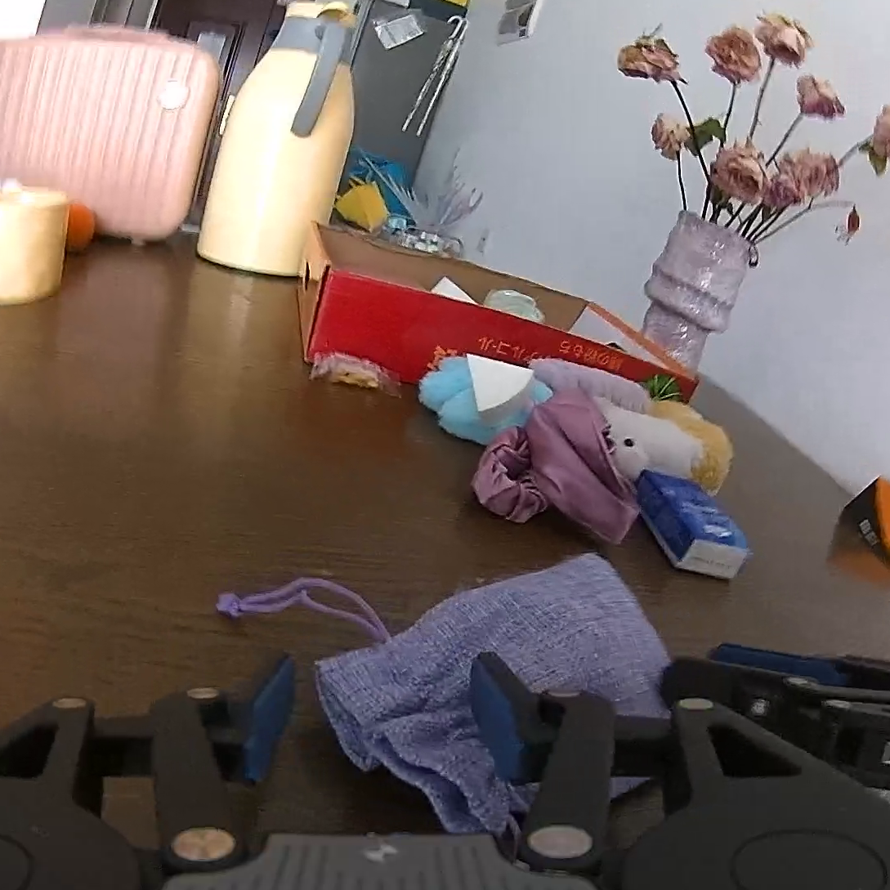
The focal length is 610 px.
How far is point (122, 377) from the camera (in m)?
0.33
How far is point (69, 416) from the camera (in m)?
0.28
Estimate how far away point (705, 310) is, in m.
0.73
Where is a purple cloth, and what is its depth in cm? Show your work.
Position in the image: (558, 461)
Edge pixels: (521, 427), (592, 534)
Apparent size = √((592 - 521)² + (534 - 427)²) = 128 px
Real size ≈ 6.9 cm
Depth = focal length × real size / apparent size = 610 × 6.9 / 128 = 32.9 cm
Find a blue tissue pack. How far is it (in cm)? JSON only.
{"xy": [695, 531], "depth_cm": 31.4}
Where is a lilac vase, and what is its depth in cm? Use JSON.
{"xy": [704, 261], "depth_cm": 70.3}
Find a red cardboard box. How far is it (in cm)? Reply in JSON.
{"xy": [368, 302], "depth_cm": 39.4}
